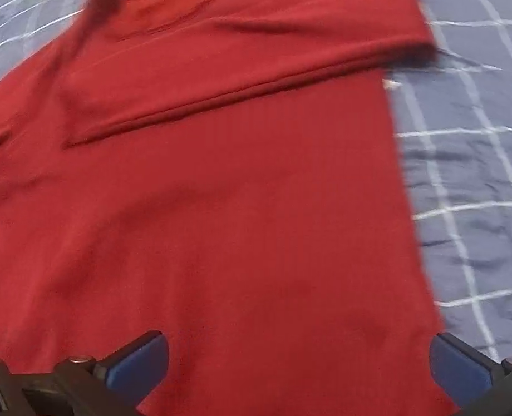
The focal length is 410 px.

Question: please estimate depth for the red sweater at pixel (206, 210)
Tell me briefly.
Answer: Somewhere near 29.7cm.

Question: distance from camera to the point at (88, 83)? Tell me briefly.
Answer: Looks like 38.8cm.

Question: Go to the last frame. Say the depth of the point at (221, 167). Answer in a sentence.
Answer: Its depth is about 31.1cm.

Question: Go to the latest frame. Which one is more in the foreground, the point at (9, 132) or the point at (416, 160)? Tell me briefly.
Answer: The point at (416, 160), by the look of it.

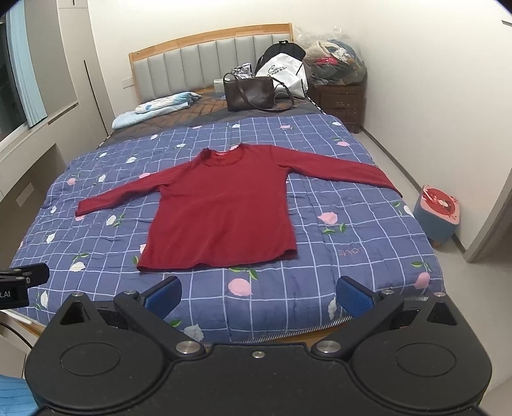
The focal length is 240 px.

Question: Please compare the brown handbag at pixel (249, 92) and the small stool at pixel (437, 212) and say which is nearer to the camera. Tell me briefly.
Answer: The small stool, I think.

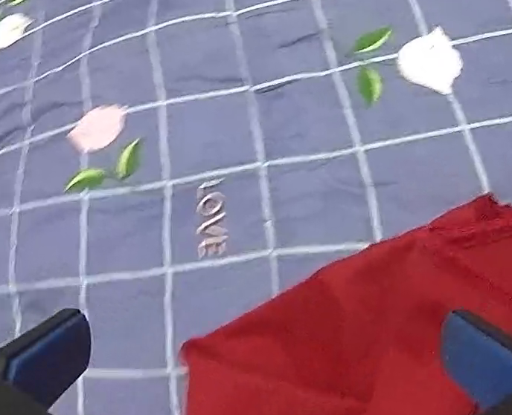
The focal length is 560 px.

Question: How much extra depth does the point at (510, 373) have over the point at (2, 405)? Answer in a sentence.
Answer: That's about 2.4cm.

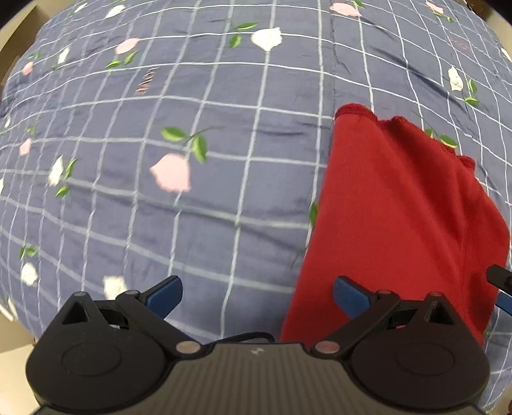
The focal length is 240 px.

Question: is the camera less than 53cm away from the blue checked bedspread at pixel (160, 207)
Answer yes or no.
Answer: yes

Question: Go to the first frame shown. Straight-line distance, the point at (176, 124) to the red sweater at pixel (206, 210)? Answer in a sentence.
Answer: It's about 9.2cm.

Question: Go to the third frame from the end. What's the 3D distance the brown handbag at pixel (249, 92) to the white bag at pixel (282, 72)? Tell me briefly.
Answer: ~33.5cm

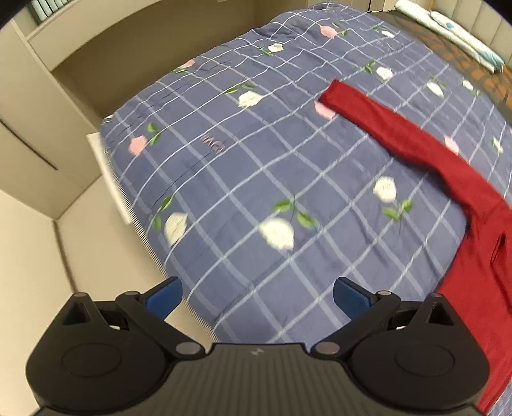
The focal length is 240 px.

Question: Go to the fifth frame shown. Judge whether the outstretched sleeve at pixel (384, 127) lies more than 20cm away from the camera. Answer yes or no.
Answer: yes

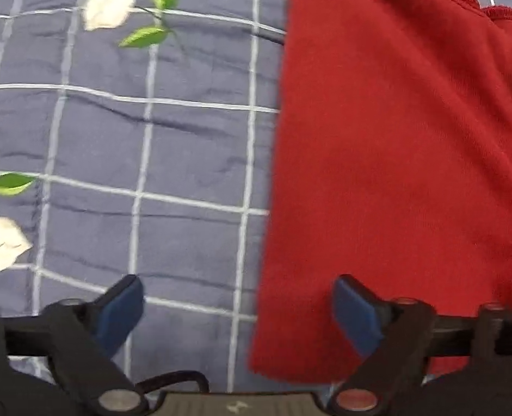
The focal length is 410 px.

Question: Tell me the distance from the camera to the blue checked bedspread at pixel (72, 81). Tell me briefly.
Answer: About 26.0cm from the camera.

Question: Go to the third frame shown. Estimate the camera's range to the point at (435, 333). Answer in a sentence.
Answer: The camera is 27.7cm from the point at (435, 333).

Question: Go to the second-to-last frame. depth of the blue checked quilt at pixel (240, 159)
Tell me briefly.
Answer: Maybe 38.9cm.

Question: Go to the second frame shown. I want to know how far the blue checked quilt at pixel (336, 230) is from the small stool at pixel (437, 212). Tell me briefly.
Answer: Estimated: 83.6cm.

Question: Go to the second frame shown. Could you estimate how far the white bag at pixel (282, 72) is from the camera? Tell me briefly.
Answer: Roughly 138.8cm.

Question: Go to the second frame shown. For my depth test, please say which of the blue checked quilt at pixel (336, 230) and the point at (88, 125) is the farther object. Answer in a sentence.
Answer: The point at (88, 125) lies farther out.

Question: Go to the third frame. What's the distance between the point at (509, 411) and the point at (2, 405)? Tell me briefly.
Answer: Just about 7.7cm.

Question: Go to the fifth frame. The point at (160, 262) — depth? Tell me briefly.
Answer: Depth: 38.1cm.

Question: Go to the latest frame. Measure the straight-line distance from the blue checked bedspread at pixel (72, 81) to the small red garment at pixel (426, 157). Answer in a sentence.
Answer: My estimate is 24.7cm.

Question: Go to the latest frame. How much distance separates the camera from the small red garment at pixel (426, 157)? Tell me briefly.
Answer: Close to 23.7cm.

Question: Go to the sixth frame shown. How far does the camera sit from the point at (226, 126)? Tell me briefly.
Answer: About 25.9cm from the camera.

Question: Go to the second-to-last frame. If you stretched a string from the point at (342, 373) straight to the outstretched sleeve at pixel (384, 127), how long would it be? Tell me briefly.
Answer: 47.7cm

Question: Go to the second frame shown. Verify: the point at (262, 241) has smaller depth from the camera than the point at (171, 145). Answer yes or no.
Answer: yes

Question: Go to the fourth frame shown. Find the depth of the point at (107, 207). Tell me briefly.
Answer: 25.9cm or so.

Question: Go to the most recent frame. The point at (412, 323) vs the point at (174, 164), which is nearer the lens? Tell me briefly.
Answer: Going with the point at (412, 323).

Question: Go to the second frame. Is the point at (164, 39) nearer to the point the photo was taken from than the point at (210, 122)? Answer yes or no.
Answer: no

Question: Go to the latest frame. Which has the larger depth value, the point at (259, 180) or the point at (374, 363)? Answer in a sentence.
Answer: The farther one is the point at (259, 180).

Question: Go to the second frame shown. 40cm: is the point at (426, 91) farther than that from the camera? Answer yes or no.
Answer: yes

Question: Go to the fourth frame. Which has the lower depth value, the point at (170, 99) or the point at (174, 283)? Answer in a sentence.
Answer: The nearer one is the point at (174, 283).

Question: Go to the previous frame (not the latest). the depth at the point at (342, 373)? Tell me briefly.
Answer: About 4.9cm from the camera.

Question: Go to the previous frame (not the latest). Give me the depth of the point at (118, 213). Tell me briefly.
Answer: 98.4cm.

